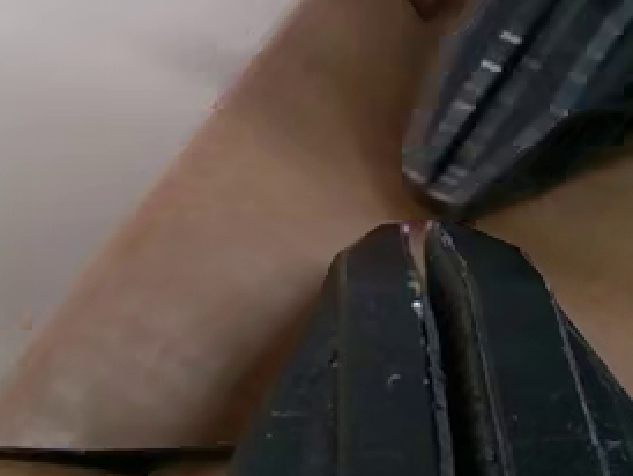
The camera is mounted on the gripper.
The depth of the box at pixel [192, 320] is ten centimetres.
The depth of the point at [421, 130] is twelve centimetres.
The depth of the point at [218, 158] is eleven centimetres.
The depth of the point at [458, 100] is twelve centimetres.
The depth of the point at [162, 363] is nine centimetres.
The depth of the point at [553, 329] is seven centimetres.
